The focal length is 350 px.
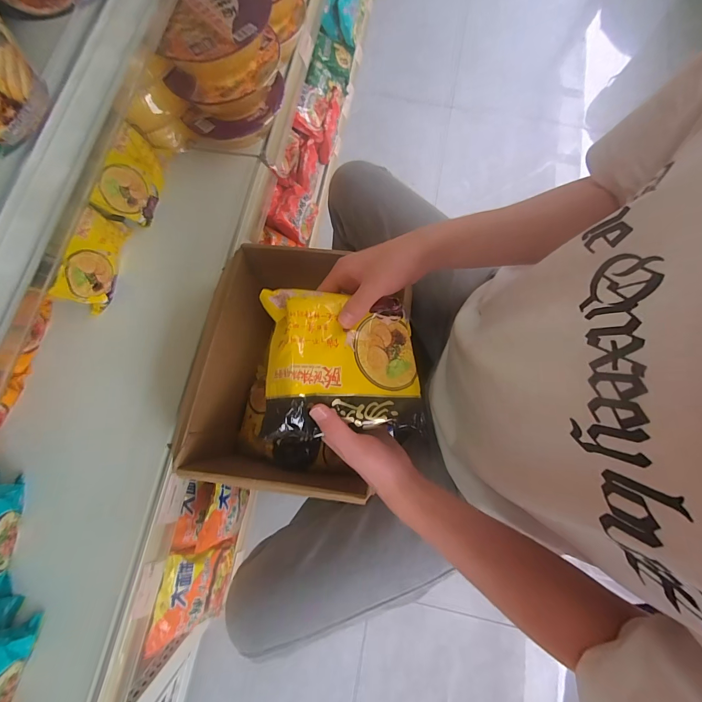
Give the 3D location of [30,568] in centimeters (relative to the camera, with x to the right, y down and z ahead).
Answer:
(-46.2, 31.0, 50.0)

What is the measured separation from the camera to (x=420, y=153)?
1.300 metres

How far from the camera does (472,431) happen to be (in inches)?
14.43

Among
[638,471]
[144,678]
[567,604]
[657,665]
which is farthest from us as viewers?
[144,678]

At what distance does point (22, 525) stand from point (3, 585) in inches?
2.88

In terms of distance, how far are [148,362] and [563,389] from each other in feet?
1.993

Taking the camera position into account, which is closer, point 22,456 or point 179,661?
point 22,456

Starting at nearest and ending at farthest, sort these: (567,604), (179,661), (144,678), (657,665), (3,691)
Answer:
(657,665)
(567,604)
(3,691)
(144,678)
(179,661)

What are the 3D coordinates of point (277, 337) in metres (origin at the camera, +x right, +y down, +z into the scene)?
(-0.068, -0.014, 0.316)

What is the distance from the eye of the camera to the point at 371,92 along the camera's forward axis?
124.5 centimetres

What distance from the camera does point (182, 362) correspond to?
599 millimetres

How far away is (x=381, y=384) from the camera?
1.080 feet

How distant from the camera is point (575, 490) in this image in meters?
0.229

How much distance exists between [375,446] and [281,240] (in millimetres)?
764

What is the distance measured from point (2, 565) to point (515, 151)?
68.21 inches

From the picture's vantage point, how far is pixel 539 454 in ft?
0.864

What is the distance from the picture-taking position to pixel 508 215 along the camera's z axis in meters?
0.350

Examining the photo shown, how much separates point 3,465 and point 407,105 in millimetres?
1520

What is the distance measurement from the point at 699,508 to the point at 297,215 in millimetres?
935

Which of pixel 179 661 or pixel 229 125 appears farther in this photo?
pixel 179 661

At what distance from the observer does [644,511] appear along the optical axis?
0.184m

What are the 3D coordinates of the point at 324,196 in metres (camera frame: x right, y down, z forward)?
(-0.093, -0.519, 1.145)
